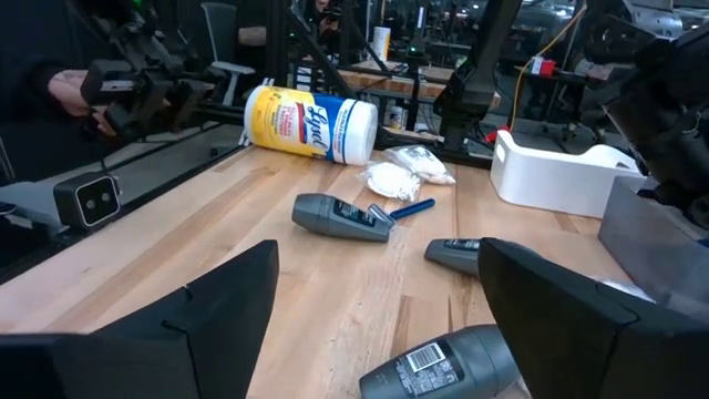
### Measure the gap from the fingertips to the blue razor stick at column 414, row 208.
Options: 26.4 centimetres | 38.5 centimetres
38.5 centimetres

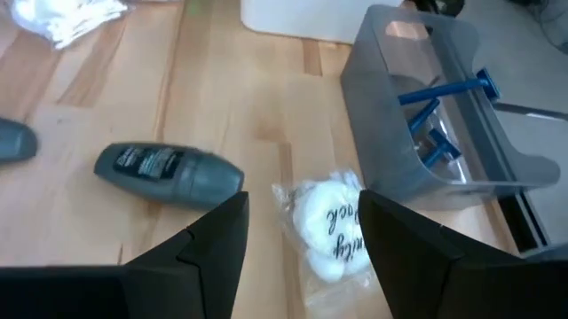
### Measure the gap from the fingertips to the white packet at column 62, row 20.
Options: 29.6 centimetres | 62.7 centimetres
29.6 centimetres

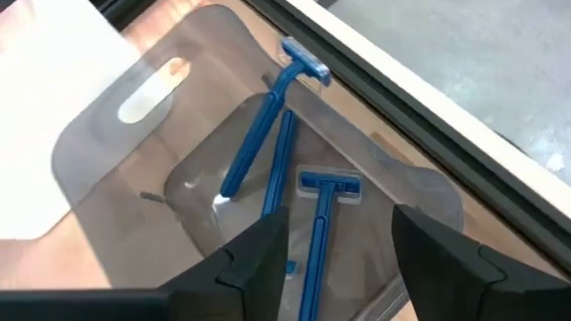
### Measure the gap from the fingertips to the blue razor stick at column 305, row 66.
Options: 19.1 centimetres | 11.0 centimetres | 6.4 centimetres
11.0 centimetres

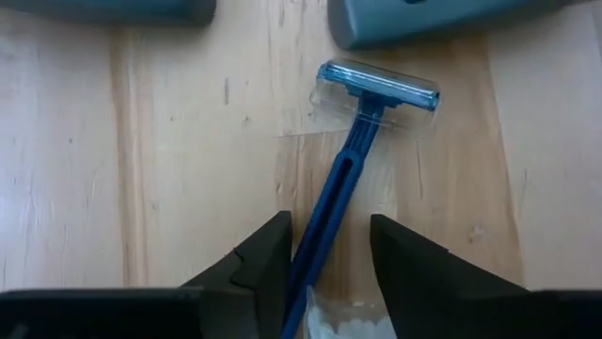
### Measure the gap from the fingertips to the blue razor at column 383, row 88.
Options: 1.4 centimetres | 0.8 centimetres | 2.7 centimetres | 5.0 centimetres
5.0 centimetres

